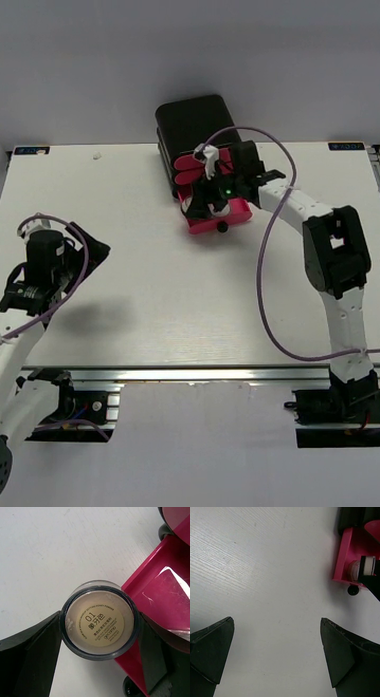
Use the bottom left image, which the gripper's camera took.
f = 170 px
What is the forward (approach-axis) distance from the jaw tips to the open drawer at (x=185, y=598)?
approx. 37 millimeters
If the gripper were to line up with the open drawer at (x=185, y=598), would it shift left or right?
right
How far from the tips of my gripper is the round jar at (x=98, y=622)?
approx. 28 millimeters
